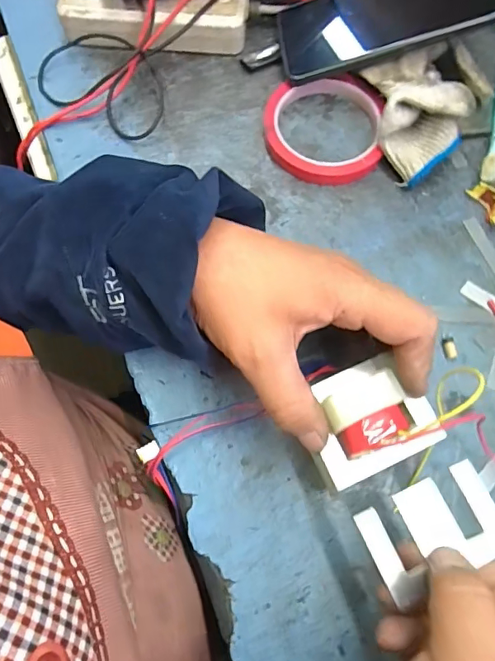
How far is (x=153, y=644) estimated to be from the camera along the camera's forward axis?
28.3 centimetres

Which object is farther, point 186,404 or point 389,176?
point 389,176

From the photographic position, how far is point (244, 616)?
10.97 inches

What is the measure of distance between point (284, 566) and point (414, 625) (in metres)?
0.080

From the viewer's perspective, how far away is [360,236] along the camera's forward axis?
14.17 inches

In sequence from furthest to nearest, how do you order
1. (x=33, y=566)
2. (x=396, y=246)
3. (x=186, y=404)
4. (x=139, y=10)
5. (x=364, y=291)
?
(x=139, y=10) → (x=396, y=246) → (x=186, y=404) → (x=364, y=291) → (x=33, y=566)

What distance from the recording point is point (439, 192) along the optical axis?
1.228 ft

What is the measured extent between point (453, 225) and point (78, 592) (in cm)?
33.2

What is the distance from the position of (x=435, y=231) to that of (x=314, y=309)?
0.571ft

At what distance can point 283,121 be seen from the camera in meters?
0.400

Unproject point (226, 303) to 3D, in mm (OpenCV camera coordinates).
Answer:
(-10, -13, 244)

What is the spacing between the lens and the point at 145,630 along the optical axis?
0.929ft

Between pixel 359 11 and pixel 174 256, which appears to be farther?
pixel 359 11

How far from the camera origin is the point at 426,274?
0.350 meters

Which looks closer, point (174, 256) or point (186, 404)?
point (174, 256)

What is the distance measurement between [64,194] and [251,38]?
0.266 m

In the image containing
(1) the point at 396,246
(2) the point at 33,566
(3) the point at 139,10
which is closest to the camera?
(2) the point at 33,566

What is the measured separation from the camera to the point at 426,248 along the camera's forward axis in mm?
358

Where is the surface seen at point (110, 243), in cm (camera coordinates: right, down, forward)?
(-7.0, -4.5, 25.6)

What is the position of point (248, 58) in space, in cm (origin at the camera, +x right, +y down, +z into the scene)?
(0.1, -22.7, 41.2)

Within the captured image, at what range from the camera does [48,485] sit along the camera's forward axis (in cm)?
21.1

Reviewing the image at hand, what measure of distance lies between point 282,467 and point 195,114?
0.286m

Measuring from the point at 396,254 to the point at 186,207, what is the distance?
0.178 m
